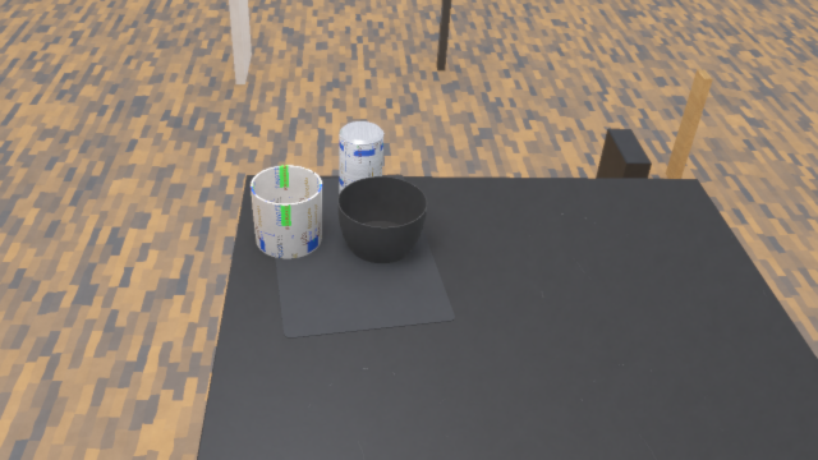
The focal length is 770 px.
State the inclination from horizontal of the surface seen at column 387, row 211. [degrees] 72°
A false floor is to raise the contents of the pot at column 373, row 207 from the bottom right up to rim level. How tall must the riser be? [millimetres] 71 millimeters
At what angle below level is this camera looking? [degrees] 37°
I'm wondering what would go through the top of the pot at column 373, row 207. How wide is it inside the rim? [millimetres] 124 millimeters
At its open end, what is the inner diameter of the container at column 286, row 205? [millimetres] 94 millimeters
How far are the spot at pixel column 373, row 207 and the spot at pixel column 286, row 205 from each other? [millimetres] 169 millimeters
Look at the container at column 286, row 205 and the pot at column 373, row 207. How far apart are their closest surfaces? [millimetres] 22 millimeters
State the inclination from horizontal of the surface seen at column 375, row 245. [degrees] 80°
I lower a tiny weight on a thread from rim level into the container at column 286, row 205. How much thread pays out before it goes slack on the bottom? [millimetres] 90 millimeters
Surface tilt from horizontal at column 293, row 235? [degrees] 89°
